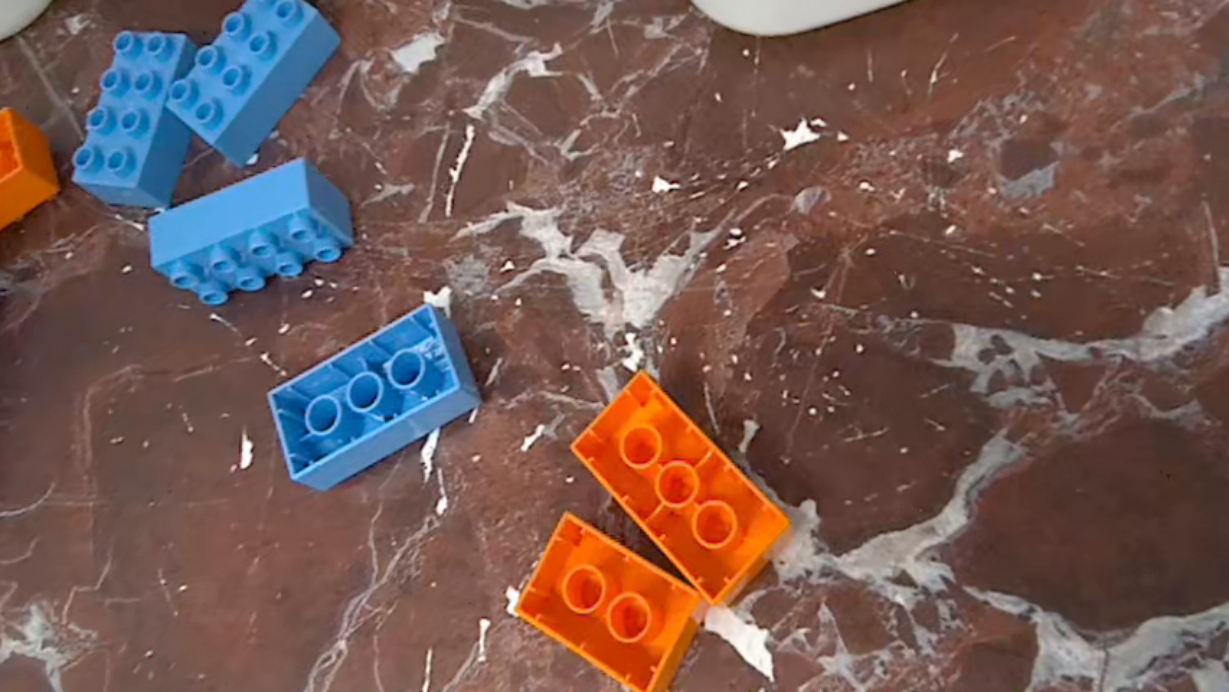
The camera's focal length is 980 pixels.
(1) How long is the orange brick at <715, 524> please?
Solution: Looks like 6.5 cm.
(2) The blue brick at <388, 391> — how wide is it in reality?
Solution: About 4.0 cm across.
(3) Judging by the image, how wide do you think the orange brick at <715, 524> is?
Solution: 3.1 cm
(4) From where this photo was taken, how far away is the blue brick at <388, 391>?
Solution: Roughly 32.6 cm from the viewpoint.
(5) Need the blue brick at <388, 391>'s length.
Solution: 7.0 cm or so.
